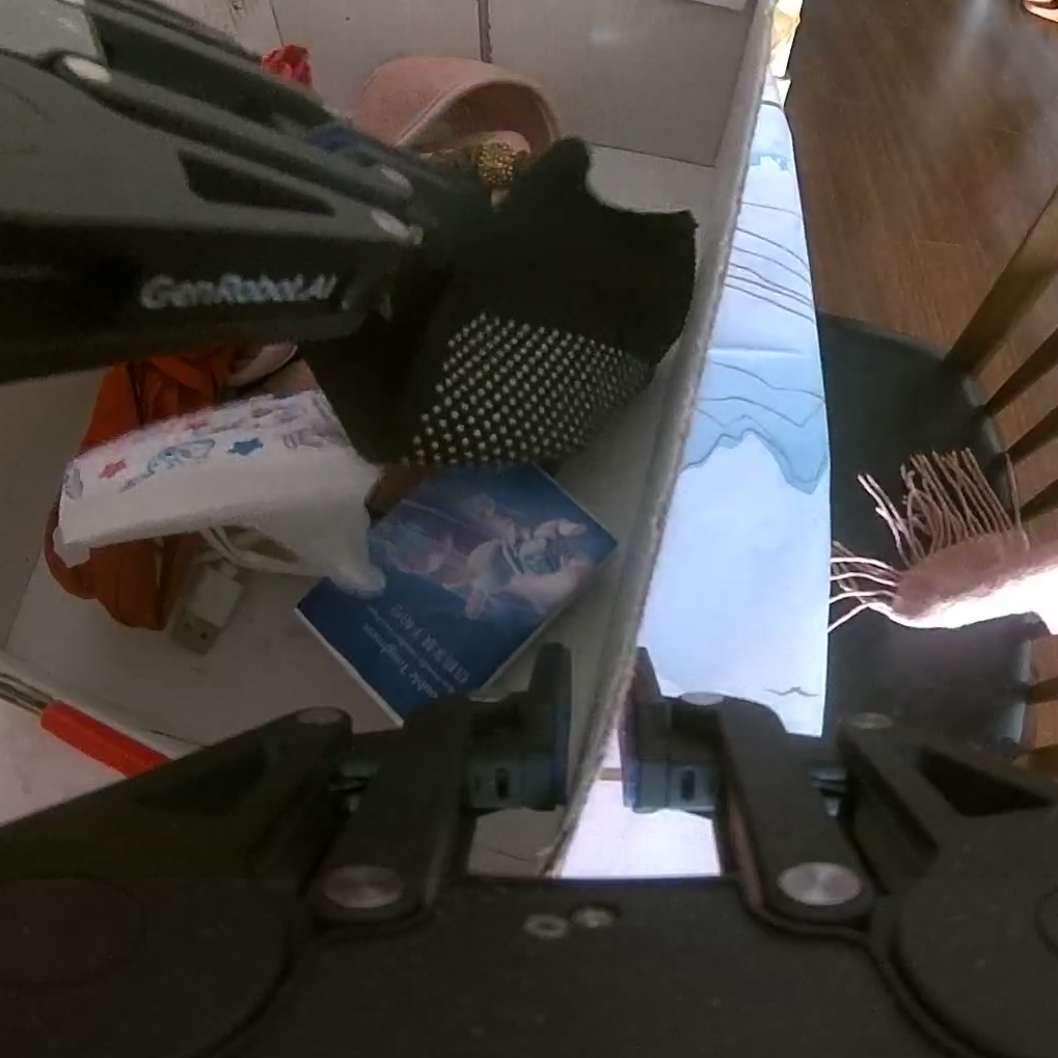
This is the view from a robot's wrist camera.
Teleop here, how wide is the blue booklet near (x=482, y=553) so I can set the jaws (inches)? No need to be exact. 2 in
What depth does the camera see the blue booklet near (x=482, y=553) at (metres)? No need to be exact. It's roughly 0.20 m from the lens.
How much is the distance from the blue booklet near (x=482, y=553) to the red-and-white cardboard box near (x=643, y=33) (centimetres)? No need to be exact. Looks like 20 cm.
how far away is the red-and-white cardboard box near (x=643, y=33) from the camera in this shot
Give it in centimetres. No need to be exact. It's 25 cm away.
